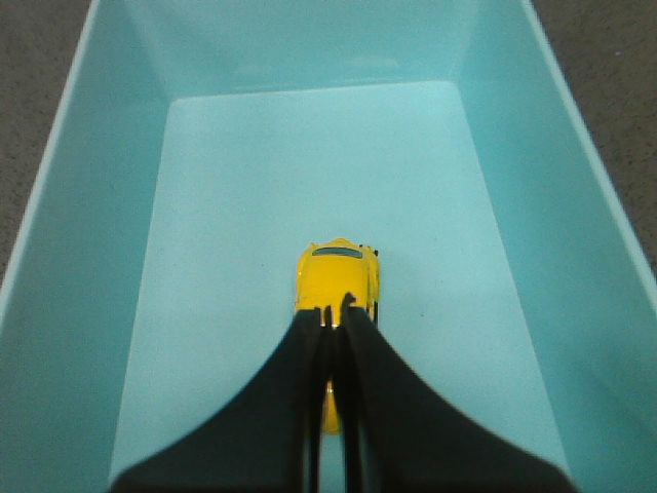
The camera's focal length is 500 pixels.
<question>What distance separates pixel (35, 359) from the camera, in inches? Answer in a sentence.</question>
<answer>Along the camera's viewing axis, pixel (35, 359) is 7.8 inches out.</answer>
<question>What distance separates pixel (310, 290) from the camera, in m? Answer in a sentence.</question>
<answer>The camera sees pixel (310, 290) at a depth of 0.245 meters.</answer>
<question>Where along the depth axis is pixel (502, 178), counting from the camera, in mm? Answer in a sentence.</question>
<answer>Looking through the camera, pixel (502, 178) is about 305 millimeters away.</answer>
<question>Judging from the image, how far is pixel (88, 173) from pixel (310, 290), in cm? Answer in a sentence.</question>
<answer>The segment joining pixel (88, 173) and pixel (310, 290) has a length of 12.5 centimeters.</answer>
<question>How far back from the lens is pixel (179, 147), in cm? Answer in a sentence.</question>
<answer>The range from the camera to pixel (179, 147) is 36.1 centimeters.</answer>
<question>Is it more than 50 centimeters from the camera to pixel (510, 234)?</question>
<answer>nope</answer>
